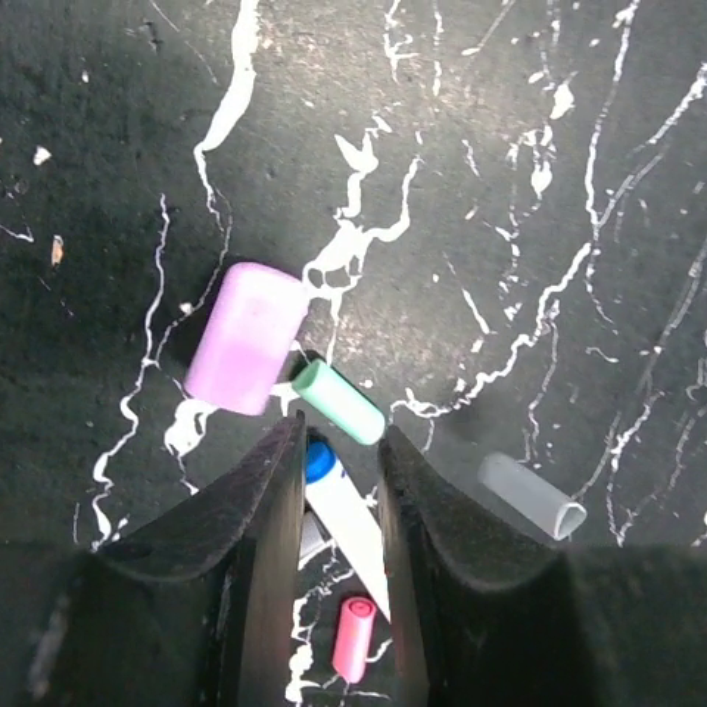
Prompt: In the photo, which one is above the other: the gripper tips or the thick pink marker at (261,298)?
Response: the thick pink marker at (261,298)

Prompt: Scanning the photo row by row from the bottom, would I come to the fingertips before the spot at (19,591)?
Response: no

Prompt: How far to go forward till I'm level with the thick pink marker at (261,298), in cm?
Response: 4.0 cm

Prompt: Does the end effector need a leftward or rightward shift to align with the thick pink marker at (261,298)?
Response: left

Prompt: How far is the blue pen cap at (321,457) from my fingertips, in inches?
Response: 2.0 in

